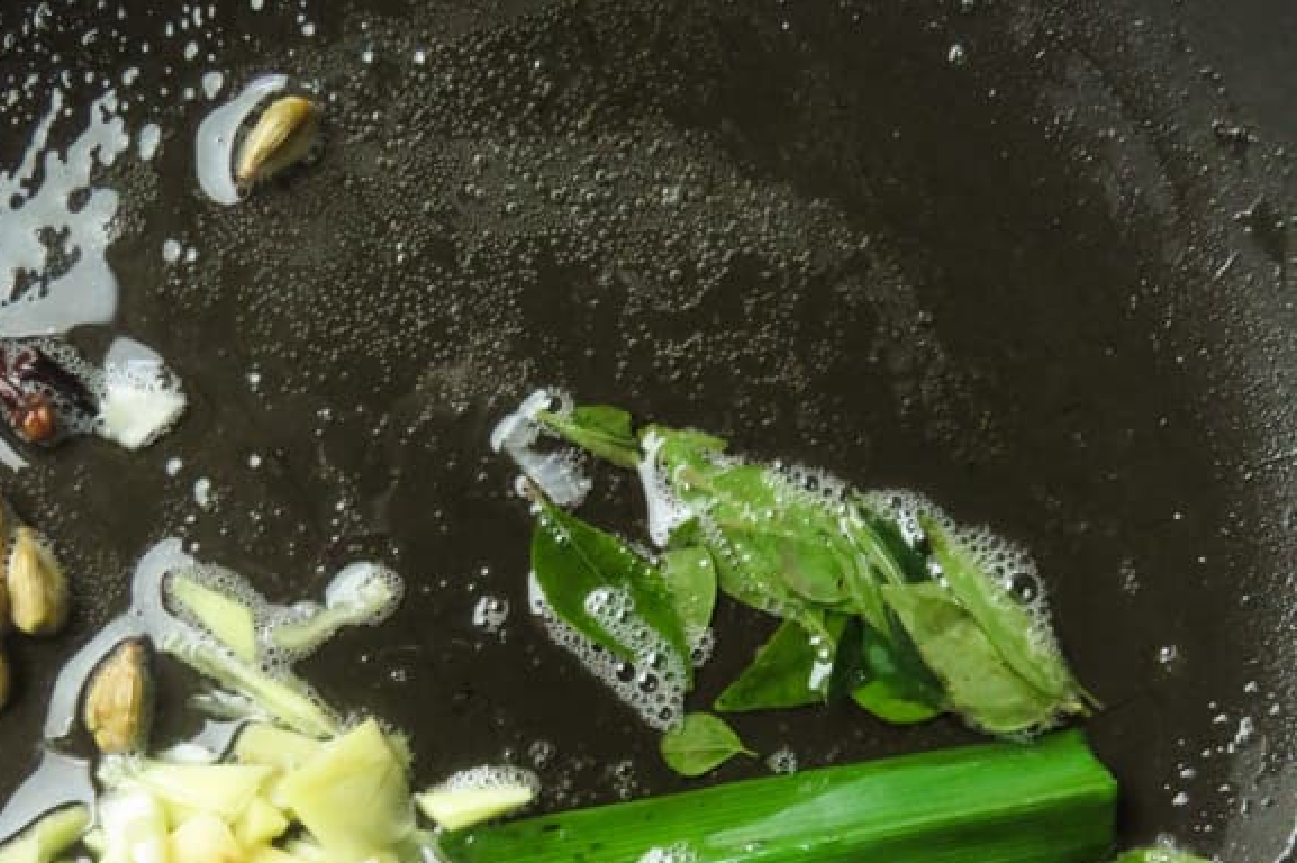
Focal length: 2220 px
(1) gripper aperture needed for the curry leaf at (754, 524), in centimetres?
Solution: 1.2cm
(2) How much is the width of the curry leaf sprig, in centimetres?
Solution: 3.4cm
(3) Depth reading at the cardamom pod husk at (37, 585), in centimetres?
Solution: 24.1cm
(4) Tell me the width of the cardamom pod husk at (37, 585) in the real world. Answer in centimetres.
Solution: 0.6cm
